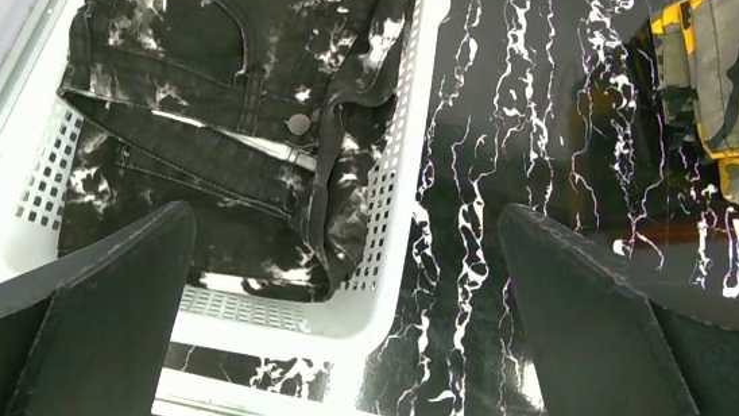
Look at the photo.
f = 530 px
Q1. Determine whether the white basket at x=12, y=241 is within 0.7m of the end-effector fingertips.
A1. Yes

